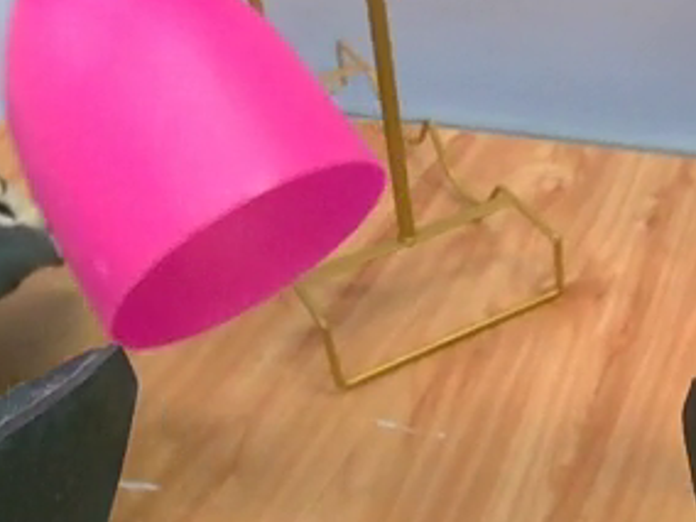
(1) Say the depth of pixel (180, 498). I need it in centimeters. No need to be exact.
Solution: Around 53 cm.
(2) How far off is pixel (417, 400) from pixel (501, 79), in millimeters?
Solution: Around 367 mm.
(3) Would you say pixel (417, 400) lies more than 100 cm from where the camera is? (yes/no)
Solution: No.
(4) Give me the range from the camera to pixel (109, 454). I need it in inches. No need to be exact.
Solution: Around 6 in.
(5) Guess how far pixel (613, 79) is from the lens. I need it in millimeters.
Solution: Around 763 mm.
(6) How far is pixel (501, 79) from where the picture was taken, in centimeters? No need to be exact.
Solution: Around 82 cm.
